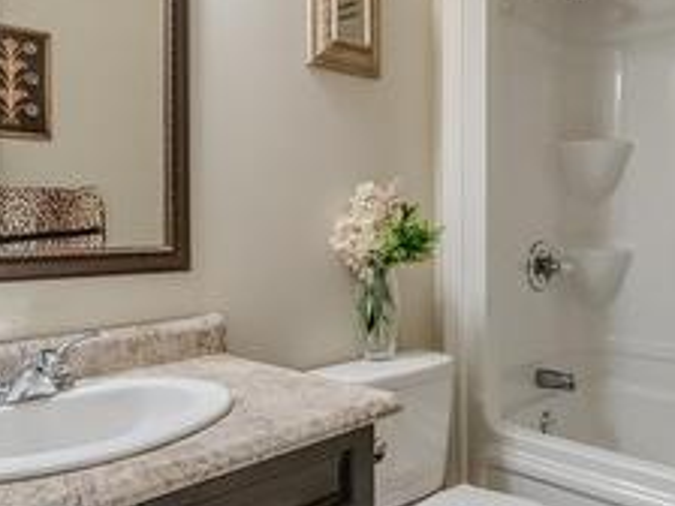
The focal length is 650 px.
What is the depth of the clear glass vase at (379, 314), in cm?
175.1
